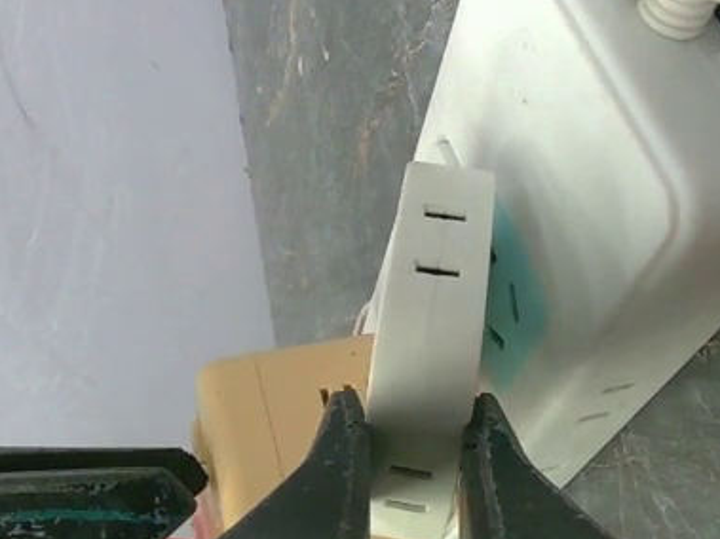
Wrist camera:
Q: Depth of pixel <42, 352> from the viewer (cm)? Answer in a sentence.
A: The camera sees pixel <42, 352> at a depth of 63.8 cm.
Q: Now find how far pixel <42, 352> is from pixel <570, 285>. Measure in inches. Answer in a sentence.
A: Measured in 3D, the distance from pixel <570, 285> to pixel <42, 352> is 22.5 in.
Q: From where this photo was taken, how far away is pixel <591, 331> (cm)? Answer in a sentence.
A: From the viewpoint of this photo, pixel <591, 331> is 13.6 cm away.
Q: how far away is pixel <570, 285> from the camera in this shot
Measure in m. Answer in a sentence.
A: Pixel <570, 285> has a depth from the camera of 0.140 m.
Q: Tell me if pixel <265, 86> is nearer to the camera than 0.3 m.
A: No
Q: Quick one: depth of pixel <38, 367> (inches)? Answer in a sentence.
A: The camera is separated from pixel <38, 367> by 25.1 in.
